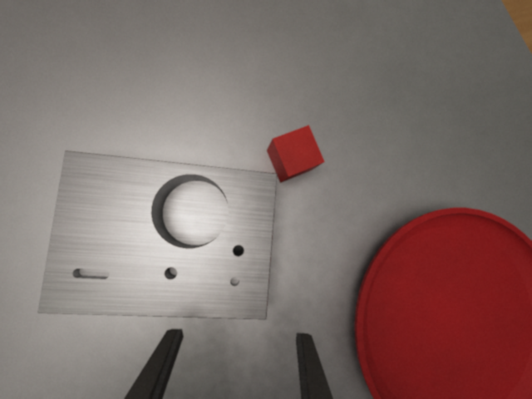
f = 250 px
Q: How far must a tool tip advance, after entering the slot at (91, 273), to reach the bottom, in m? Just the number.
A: 0.005
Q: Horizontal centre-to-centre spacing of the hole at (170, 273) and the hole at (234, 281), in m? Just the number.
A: 0.032
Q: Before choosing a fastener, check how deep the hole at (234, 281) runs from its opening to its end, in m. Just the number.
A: 0.005
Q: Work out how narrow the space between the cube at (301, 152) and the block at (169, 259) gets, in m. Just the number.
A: 0.005
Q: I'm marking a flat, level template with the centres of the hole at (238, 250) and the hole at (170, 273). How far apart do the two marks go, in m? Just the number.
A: 0.035
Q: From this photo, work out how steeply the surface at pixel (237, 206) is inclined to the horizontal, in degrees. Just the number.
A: 0
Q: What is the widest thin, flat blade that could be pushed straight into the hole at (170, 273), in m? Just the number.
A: 0.006
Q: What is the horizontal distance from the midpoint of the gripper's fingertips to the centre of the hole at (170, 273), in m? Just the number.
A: 0.040
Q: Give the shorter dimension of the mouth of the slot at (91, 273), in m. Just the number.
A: 0.004
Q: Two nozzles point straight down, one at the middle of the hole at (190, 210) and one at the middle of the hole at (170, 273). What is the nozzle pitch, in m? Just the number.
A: 0.032
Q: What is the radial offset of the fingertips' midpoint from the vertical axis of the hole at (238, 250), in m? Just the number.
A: 0.032
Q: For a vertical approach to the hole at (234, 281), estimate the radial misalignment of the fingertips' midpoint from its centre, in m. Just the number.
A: 0.017
